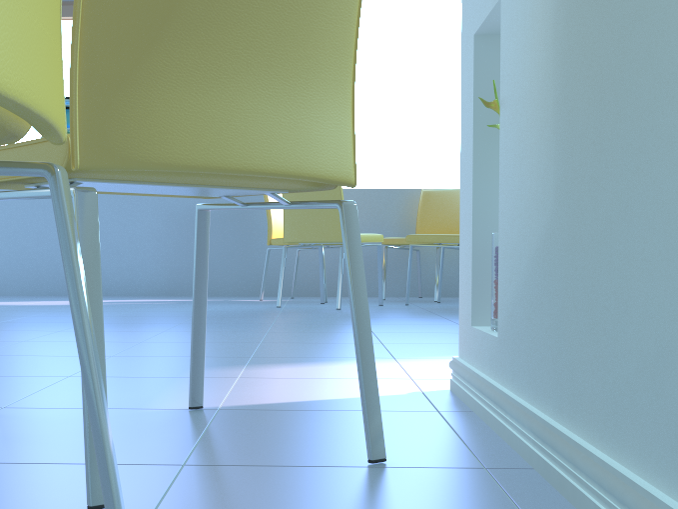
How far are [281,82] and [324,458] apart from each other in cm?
45

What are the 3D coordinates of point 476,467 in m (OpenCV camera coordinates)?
(0.16, 0.25, 1.04)

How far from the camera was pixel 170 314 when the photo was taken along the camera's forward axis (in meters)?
3.89

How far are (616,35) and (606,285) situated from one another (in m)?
0.22

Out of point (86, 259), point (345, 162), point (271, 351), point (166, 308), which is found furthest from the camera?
point (166, 308)

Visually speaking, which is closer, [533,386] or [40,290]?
[533,386]

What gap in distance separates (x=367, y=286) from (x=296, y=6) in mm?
4913

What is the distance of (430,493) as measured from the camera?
3.01 ft

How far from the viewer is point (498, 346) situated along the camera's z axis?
130cm

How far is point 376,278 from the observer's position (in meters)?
5.89

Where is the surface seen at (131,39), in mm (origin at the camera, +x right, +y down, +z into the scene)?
(-211, -217, 894)

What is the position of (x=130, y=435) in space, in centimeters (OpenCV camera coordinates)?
(-29, 25, 119)

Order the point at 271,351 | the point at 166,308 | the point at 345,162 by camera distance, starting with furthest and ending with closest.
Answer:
the point at 166,308 > the point at 271,351 > the point at 345,162

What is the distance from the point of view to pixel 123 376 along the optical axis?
1.80 metres

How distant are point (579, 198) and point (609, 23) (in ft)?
0.57

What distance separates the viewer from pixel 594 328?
0.87 m

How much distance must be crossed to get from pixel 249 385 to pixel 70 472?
2.38 ft

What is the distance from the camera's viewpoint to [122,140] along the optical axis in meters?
0.89

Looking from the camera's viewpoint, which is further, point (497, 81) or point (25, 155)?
point (497, 81)

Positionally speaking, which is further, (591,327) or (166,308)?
(166,308)

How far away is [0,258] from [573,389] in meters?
5.49

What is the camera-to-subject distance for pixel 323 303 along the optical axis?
4.90 meters

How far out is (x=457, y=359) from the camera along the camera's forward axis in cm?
161
